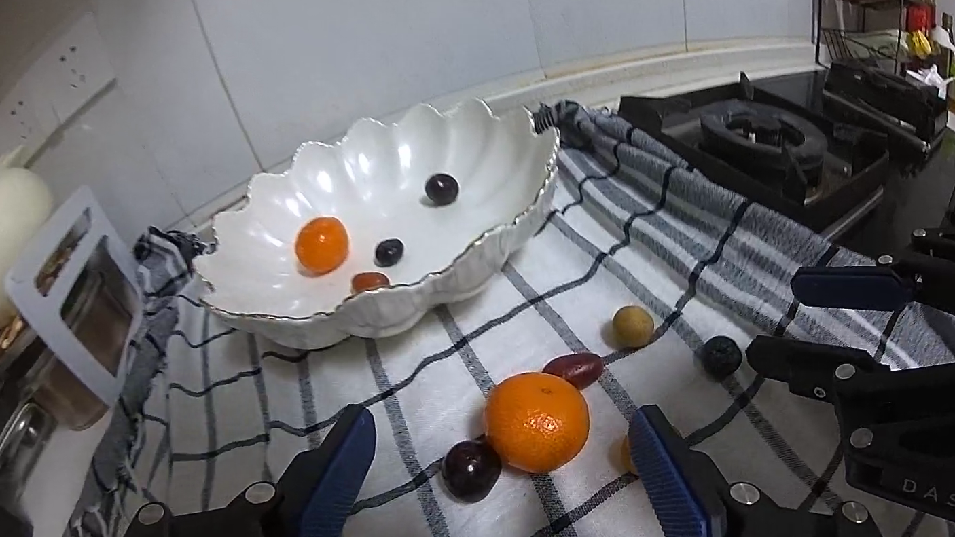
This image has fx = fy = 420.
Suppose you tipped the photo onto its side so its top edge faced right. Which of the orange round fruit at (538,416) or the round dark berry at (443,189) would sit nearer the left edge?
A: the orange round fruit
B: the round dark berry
A
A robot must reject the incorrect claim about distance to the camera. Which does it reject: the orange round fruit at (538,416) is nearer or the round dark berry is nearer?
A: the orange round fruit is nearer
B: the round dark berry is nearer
B
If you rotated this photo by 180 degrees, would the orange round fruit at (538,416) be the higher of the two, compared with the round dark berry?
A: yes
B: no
A
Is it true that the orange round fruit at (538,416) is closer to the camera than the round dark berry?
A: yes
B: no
A
